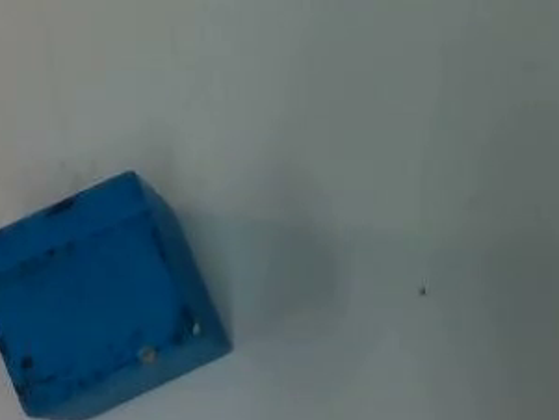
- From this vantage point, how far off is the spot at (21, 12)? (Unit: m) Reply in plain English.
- The spot at (21, 12) sits about 0.381m away.
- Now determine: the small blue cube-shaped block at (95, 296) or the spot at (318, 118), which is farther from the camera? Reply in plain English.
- I think the spot at (318, 118).
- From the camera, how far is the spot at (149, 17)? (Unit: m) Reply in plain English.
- Roughly 0.375m.
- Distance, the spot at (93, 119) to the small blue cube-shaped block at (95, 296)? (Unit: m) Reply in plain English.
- I'd say 0.085m.
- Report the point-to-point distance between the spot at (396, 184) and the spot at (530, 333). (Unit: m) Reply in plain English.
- Roughly 0.062m in a straight line.
